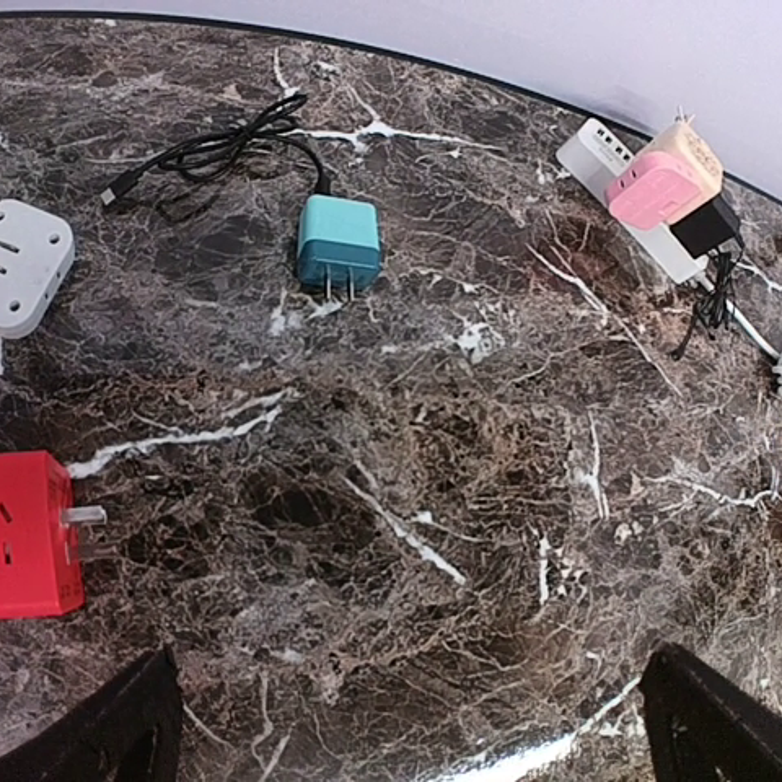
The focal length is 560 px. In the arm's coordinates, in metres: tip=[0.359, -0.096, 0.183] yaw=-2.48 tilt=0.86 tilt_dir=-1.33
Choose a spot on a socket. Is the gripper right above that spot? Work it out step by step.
Socket: pixel (5, 277)
Where the gripper would land: (259, 626)
Gap right in the picture ≈ -0.143 m
Gap up in the picture ≈ 0.147 m
Picture right, in the arm's axes = (cos(yaw), sin(yaw)) = (cos(-2.48), sin(-2.48)) = (-0.789, -0.614)
Picture up, in the arm's axes = (-sin(yaw), cos(yaw)) = (0.614, -0.789)
Move = gap right × picture right + gap up × picture up = -0.143 × (-0.789, -0.614) + 0.147 × (0.614, -0.789) = (0.203, -0.028) m
Target = tip + move = (0.359, -0.096) + (0.203, -0.028) = (0.562, -0.124) m
Distance to move = √(0.203² + (-0.028)²) = 0.205 m
Lined up (within 0.02 m)? 0.205 ≥ 0.02, so no
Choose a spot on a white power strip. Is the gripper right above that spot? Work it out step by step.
White power strip: pixel (592, 155)
Where the gripper would land: (259, 626)
Gap right in the picture ≈ 0.223 m
Gap up in the picture ≈ 0.335 m
Picture right, in the arm's axes = (cos(yaw), sin(yaw)) = (cos(-2.48), sin(-2.48)) = (-0.789, -0.614)
Picture up, in the arm's axes = (-sin(yaw), cos(yaw)) = (0.614, -0.789)
Move = gap right × picture right + gap up × picture up = 0.223 × (-0.789, -0.614) + 0.335 × (0.614, -0.789) = (0.030, -0.401) m
Target = tip + move = (0.359, -0.096) + (0.030, -0.401) = (0.389, -0.497) m
Distance to move = √(0.030² + (-0.401)²) = 0.402 m
Lined up (within 0.02 m)? 0.402 ≥ 0.02, so no
